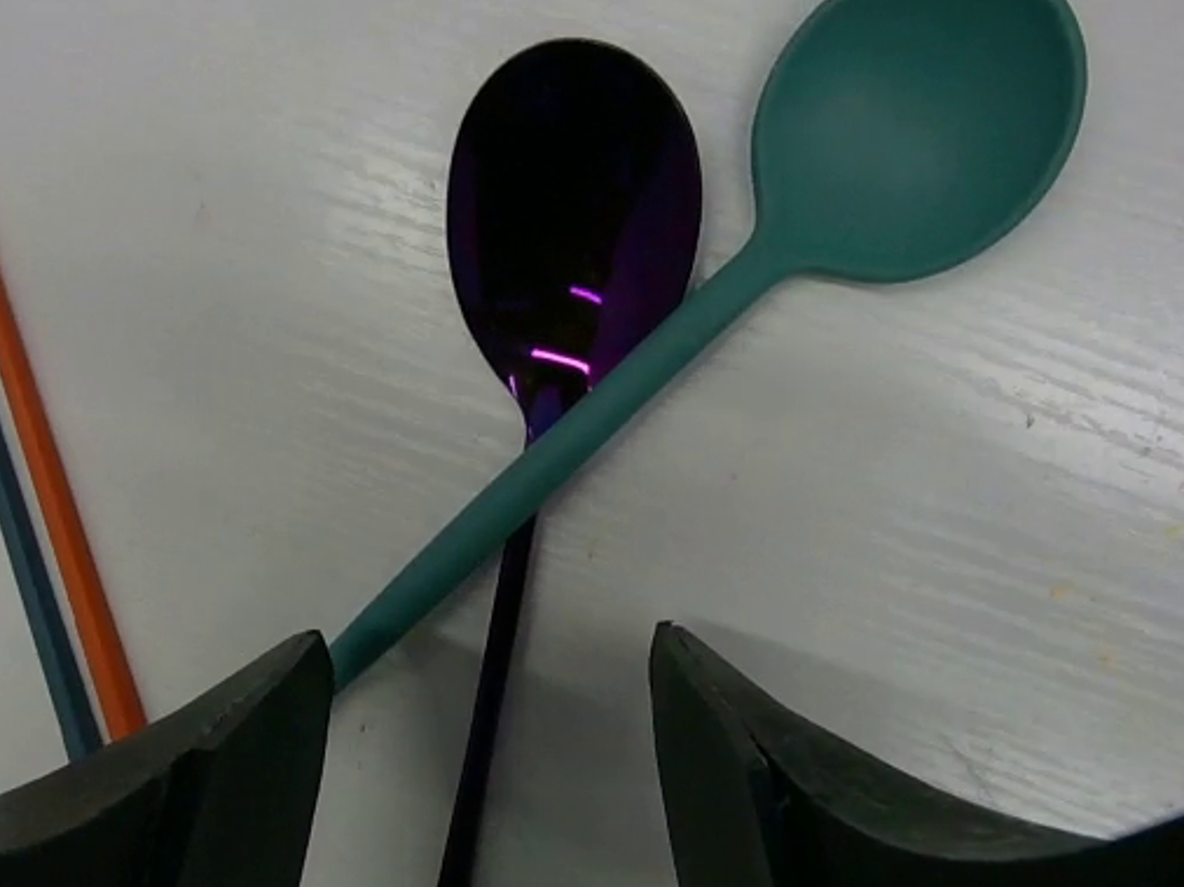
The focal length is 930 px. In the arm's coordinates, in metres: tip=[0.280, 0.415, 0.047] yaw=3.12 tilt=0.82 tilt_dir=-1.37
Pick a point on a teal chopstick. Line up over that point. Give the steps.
Teal chopstick: pixel (45, 621)
Spot straight below the gripper: (513, 634)
Error right in the image ≈ -0.098 m
Error up in the image ≈ 0.000 m
Image right, in the arm's axes = (cos(yaw), sin(yaw)) = (cos(3.12), sin(3.12)) = (-1.000, 0.022)
Image up, in the arm's axes = (-sin(yaw), cos(yaw)) = (-0.022, -1.000)
Move = error right · image right + error up · image up = -0.098 · (-1.000, 0.022) + 0.000 · (-0.022, -1.000) = (0.098, -0.002) m
New position = tip + move = (0.280, 0.415) + (0.098, -0.002) = (0.378, 0.413) m
Distance to move = √(0.098² + (-0.002)²) = 0.098 m
Lined up to begin with (within 0.02 m)? 0.098 ≥ 0.02, so no
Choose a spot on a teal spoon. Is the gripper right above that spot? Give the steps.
Teal spoon: pixel (920, 111)
Spot straight below the gripper: (513, 634)
Error right in the image ≈ 0.064 m
Error up in the image ≈ 0.080 m
Image right, in the arm's axes = (cos(yaw), sin(yaw)) = (cos(3.12), sin(3.12)) = (-1.000, 0.022)
Image up, in the arm's axes = (-sin(yaw), cos(yaw)) = (-0.022, -1.000)
Move = error right · image right + error up · image up = 0.064 · (-1.000, 0.022) + 0.080 · (-0.022, -1.000) = (-0.066, -0.079) m
New position = tip + move = (0.280, 0.415) + (-0.066, -0.079) = (0.214, 0.336) m
Distance to move = √((-0.066)² + (-0.079)²) = 0.103 m
Lined up (within 0.02 m)? 0.103 ≥ 0.02, so no
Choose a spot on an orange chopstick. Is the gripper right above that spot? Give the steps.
Orange chopstick: pixel (113, 684)
Spot straight below the gripper: (513, 634)
Error right in the image ≈ -0.083 m
Error up in the image ≈ -0.013 m
Image right, in the arm's axes = (cos(yaw), sin(yaw)) = (cos(3.12), sin(3.12)) = (-1.000, 0.022)
Image up, in the arm's axes = (-sin(yaw), cos(yaw)) = (-0.022, -1.000)
Move = error right · image right + error up · image up = -0.083 · (-1.000, 0.022) + (-0.013) · (-0.022, -1.000) = (0.083, 0.011) m
New position = tip + move = (0.280, 0.415) + (0.083, 0.011) = (0.363, 0.426) m
Distance to move = √(0.083² + 0.011²) = 0.084 m
Lined up (within 0.02 m)? 0.084 ≥ 0.02, so no
